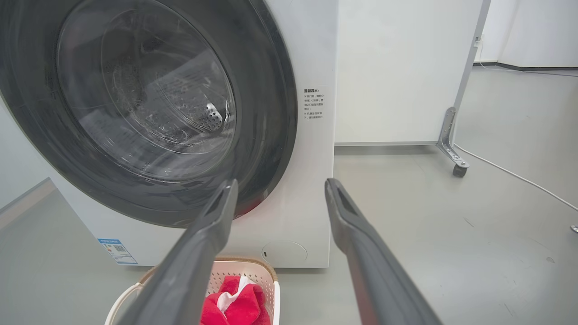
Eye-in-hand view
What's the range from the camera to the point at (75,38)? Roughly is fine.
Roughly 33 centimeters from the viewpoint.
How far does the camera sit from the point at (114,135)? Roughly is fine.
Somewhere near 43 centimeters.
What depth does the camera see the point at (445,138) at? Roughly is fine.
It's about 103 centimeters away.
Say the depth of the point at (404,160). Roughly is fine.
Maybe 109 centimeters.
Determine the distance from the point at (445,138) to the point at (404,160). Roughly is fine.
My estimate is 20 centimeters.
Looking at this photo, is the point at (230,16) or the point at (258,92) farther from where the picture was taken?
The point at (258,92), it's more distant.
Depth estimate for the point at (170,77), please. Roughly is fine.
About 38 centimeters from the camera.
